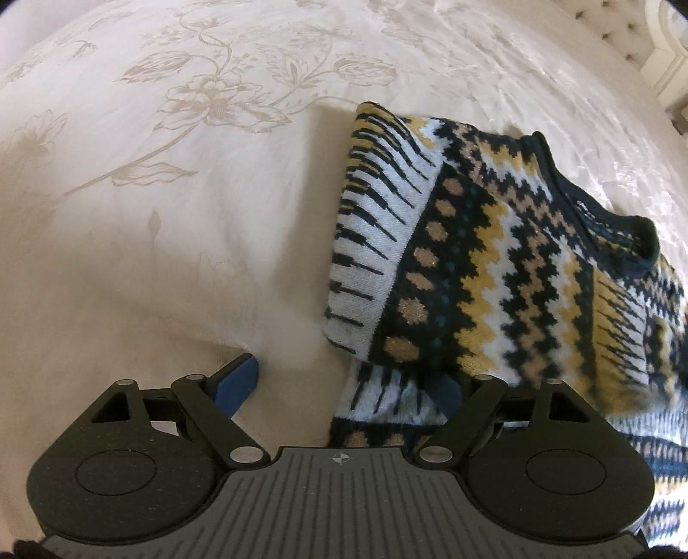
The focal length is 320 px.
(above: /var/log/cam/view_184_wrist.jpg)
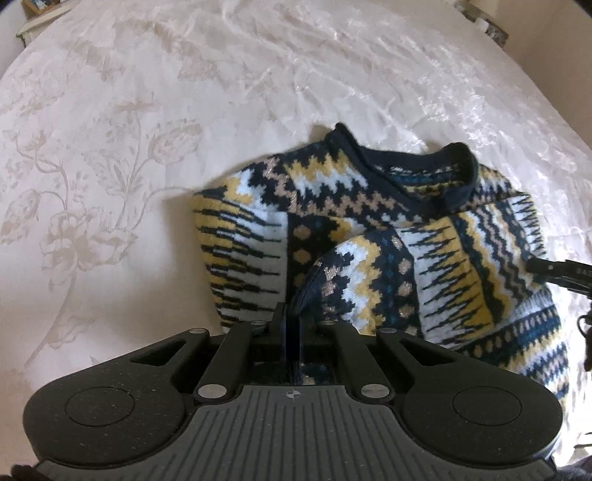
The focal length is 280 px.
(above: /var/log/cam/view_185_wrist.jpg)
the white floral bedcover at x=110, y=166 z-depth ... 194 mm
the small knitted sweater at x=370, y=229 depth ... 213 mm
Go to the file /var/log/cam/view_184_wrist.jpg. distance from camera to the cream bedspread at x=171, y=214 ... 141 mm
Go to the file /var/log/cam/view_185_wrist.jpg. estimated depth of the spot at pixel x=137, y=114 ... 220 mm
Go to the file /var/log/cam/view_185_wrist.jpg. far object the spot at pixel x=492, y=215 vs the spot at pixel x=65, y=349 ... the spot at pixel x=492, y=215
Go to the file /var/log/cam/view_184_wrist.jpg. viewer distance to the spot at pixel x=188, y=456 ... 56 mm
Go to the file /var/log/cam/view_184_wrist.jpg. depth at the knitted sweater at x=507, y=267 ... 160 mm
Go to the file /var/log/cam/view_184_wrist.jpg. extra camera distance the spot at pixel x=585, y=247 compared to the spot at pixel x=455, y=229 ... 28 mm
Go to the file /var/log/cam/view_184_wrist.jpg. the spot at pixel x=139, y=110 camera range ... 161 mm
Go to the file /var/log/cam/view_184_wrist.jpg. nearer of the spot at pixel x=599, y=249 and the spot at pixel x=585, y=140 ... the spot at pixel x=599, y=249
